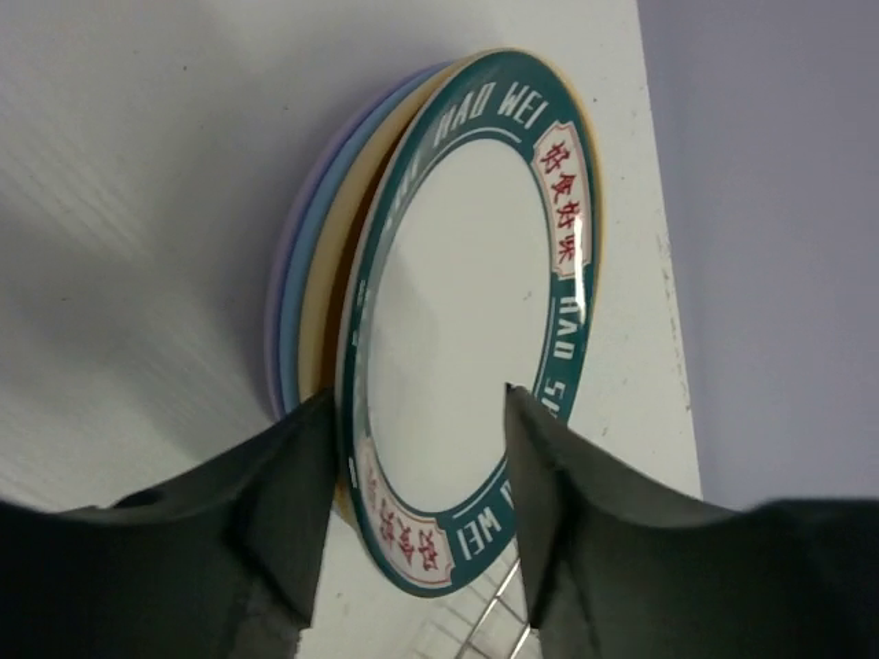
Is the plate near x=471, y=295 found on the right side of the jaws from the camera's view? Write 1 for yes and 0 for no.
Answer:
1
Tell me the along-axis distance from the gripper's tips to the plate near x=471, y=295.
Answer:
0.080 m
